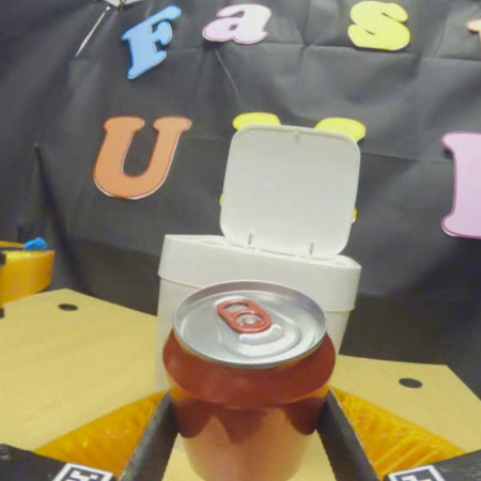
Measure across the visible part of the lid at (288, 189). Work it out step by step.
Physical span: about 19.1 cm
Endpoints: (223, 181), (355, 198)
Span in pixels = sqrt((355 - 223)^2 + (198 - 181)^2) = 133 px
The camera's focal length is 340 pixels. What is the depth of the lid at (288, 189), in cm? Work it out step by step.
Depth = focal length * physical span / span in pixels = 340 * 19.1 / 133 = 48.8 cm
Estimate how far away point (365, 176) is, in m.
0.79
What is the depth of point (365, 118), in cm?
79.1
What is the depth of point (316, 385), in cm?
10.7
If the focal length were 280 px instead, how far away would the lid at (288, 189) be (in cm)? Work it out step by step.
Depth = focal length * physical span / span in pixels = 280 * 19.1 / 133 = 40.2 cm
